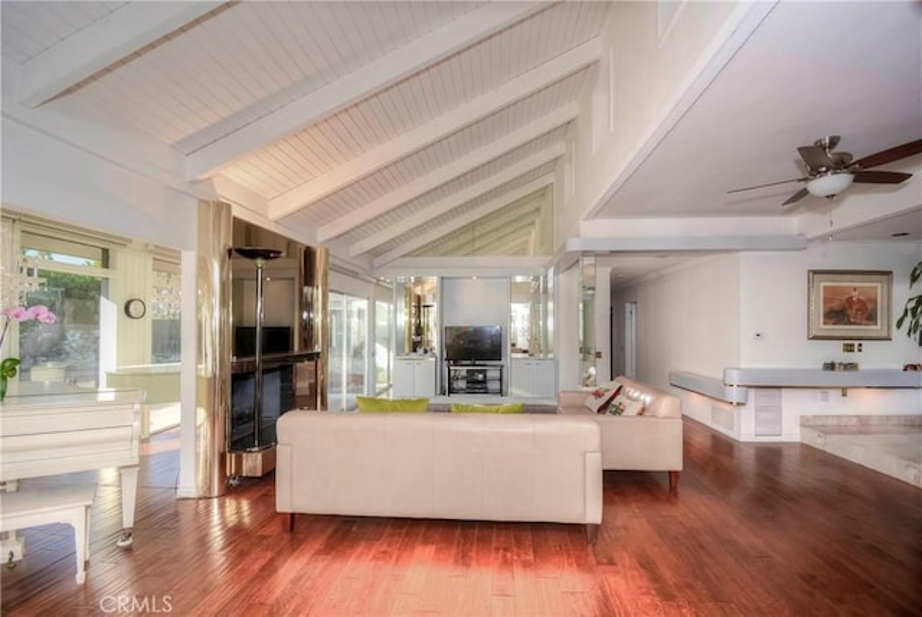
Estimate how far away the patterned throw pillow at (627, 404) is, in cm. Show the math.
Endpoints: (610, 403), (642, 412)
Real size ≈ 30.5 cm
Apparent size = √((642 - 610)² + (412 - 403)²) = 33 px
Focal length ≈ 470 px
Distance = focal length · real size / apparent size = 470 · 30.5 / 33 = 434.4 cm
